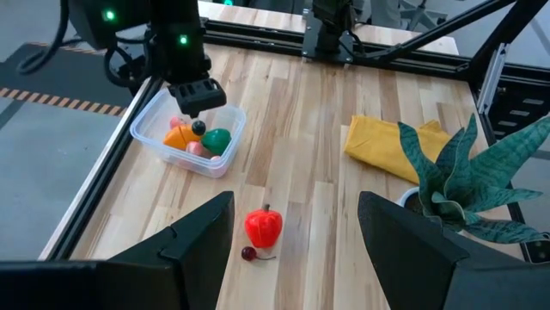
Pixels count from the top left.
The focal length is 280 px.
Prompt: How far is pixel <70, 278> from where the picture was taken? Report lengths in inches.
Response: 1.4

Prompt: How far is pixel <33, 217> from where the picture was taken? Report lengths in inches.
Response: 53.4

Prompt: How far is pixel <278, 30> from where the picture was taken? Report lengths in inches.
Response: 28.8

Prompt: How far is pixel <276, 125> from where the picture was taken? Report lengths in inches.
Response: 22.9

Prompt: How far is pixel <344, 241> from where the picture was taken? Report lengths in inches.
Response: 18.1

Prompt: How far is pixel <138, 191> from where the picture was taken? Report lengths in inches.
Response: 18.9

